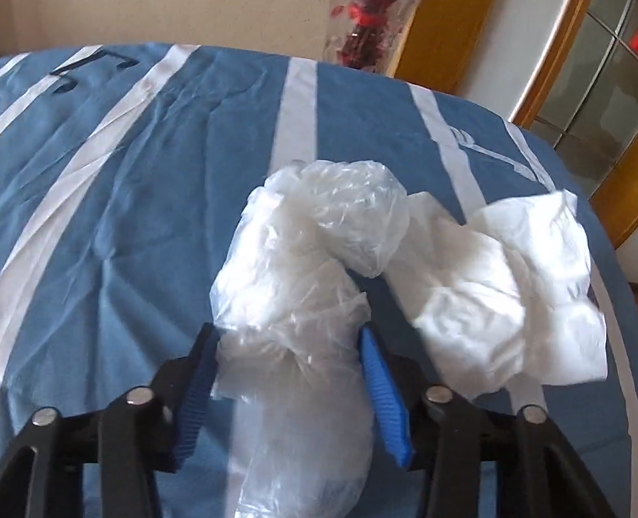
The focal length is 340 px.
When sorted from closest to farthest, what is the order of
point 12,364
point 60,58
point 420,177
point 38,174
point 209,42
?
1. point 12,364
2. point 38,174
3. point 420,177
4. point 60,58
5. point 209,42

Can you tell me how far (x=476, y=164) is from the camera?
262 mm

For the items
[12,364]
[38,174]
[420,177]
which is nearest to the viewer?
[12,364]

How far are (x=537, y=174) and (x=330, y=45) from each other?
0.294 metres

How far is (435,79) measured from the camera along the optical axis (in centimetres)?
67.0

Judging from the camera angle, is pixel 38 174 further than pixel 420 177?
No

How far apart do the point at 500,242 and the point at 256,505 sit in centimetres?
15.8

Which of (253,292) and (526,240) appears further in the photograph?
(526,240)

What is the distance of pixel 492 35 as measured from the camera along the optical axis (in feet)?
1.880

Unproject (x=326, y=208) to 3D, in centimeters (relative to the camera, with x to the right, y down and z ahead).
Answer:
(0.3, -2.0, 13.6)

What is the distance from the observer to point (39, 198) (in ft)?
0.471

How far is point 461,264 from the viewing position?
0.154 meters

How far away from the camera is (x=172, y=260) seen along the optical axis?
0.144 meters

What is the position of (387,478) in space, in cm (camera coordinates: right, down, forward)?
(2.8, 8.5, 10.9)

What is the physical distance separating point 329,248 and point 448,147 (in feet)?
0.634

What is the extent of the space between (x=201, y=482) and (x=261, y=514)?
2.5cm

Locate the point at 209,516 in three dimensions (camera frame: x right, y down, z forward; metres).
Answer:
(-0.035, 0.090, 0.087)

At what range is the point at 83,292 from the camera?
0.122m

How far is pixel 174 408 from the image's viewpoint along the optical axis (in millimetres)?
70

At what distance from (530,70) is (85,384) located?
968mm

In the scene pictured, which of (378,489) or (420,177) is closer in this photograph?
(378,489)

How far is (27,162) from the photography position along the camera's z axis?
156 mm

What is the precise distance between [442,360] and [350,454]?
0.056 m
